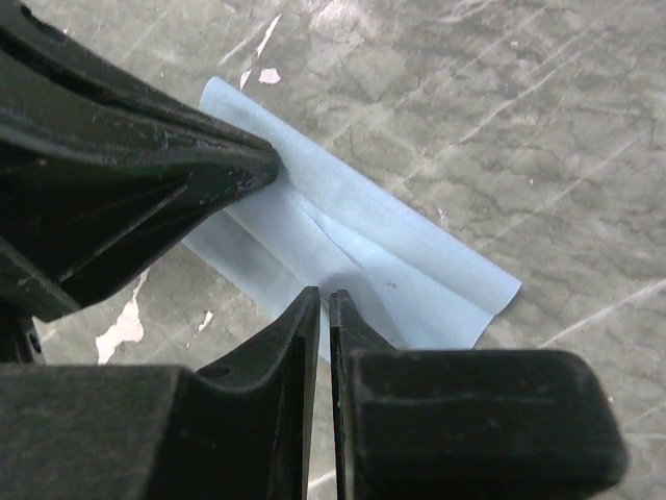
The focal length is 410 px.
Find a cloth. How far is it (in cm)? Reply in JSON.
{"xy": [364, 250], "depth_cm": 15.0}
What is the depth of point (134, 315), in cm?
18.2
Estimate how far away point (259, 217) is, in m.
0.161
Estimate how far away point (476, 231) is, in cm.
14.1
